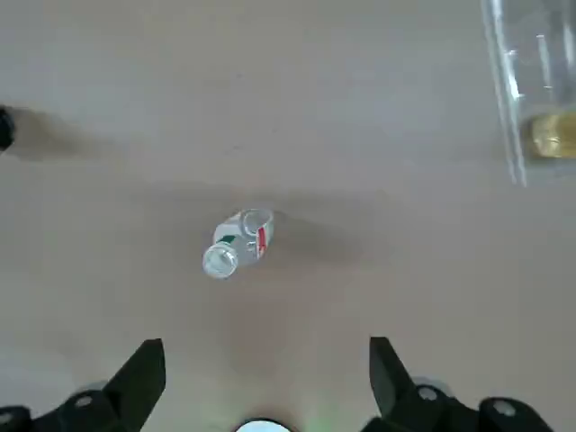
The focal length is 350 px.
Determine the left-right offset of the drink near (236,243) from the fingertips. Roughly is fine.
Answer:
Probably 0.06 metres left.
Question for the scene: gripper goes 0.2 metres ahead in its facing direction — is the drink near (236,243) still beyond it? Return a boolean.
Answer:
true
